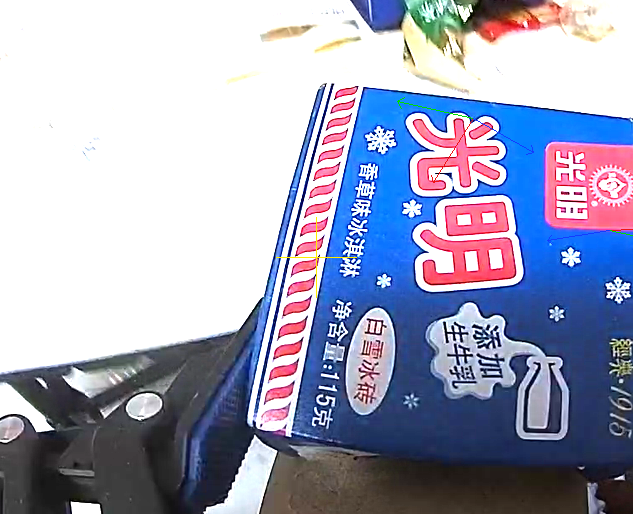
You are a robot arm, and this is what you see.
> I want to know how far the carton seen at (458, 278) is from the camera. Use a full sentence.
The carton seen at (458, 278) has a depth from the camera of 9.9 cm.
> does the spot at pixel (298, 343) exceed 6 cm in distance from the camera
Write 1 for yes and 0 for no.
1
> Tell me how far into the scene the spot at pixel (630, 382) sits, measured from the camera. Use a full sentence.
The estimated depth of the spot at pixel (630, 382) from the camera is 8.2 cm.
